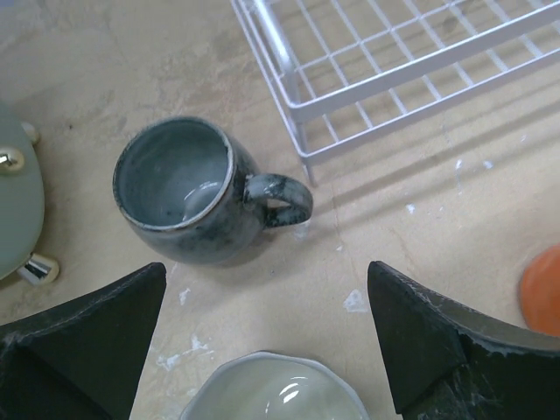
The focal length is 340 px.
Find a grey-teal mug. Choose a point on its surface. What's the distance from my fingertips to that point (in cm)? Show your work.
Where the fingertips would meet: pixel (265, 270), depth ≈ 14.8 cm
Grey-teal mug: pixel (191, 192), depth ≈ 28.6 cm
Ahead = object depth - fingertip depth = 28.6 - 14.8 = 13.8 cm
Right of the fingertips ≈ -7.0 cm
Down from the fingertips ≈ -4.2 cm
Distance = sqrt(ahead^2 + right^2 + down^2) = sqrt(13.8^2 + (-7.0)^2 + (-4.2)^2) = 16.0 cm
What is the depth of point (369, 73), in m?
0.316
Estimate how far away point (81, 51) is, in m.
0.391
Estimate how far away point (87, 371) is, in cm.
8.8
